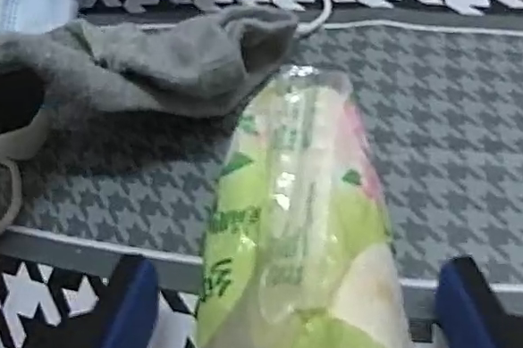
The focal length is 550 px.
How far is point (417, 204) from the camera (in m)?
0.149
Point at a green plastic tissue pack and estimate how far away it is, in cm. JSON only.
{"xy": [303, 323], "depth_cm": 9.6}
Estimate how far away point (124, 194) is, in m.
0.165
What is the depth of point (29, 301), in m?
0.142
